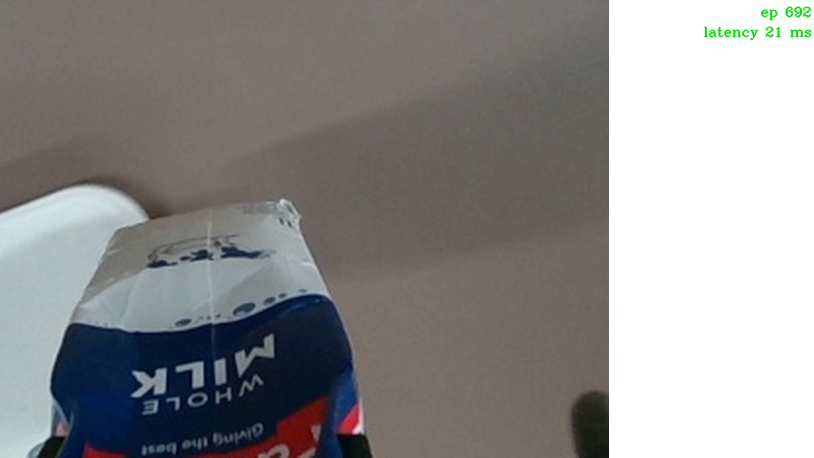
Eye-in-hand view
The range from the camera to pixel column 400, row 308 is 41.7 centimeters.
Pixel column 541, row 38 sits 38.0 centimeters from the camera.
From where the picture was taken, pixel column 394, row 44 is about 37.1 centimeters away.
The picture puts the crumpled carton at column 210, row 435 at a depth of 13.5 centimeters.
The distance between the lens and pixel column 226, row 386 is 14.6 centimeters.
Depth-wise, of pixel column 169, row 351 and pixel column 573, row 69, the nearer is pixel column 169, row 351.
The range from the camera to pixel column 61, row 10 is 34.5 centimeters.
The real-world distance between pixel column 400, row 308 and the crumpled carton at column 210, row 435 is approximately 29.1 centimeters.
